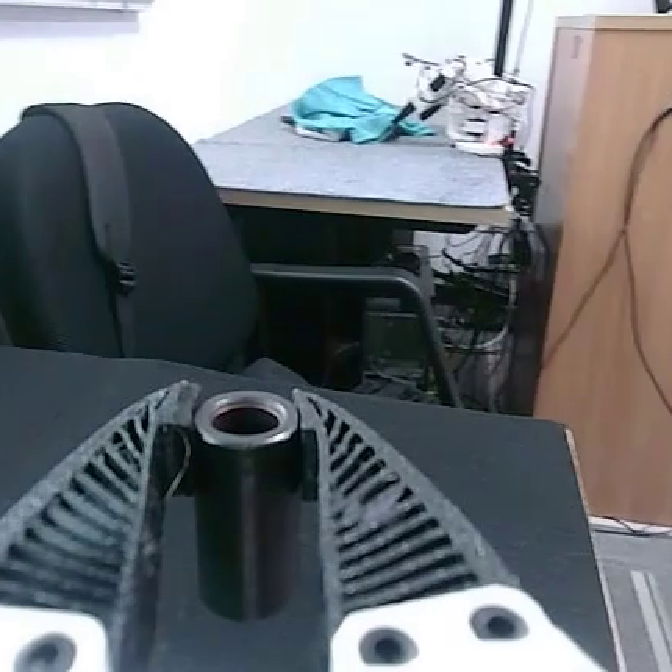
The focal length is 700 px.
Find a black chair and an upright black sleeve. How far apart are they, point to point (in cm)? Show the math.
Black chair: at (185, 243), depth ≈ 90.7 cm
Upright black sleeve: at (243, 516), depth ≈ 11.9 cm
Gap across the image ≈ 16.3 cm
Depth gap = 90.7 − 11.9 = 78.8 cm
Total distance = √(gap across the image² + depth gap²) = √(16.3² + 78.8²) = 80.5 cm
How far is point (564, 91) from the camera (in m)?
1.336
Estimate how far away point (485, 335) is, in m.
1.638
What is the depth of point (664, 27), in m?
1.053
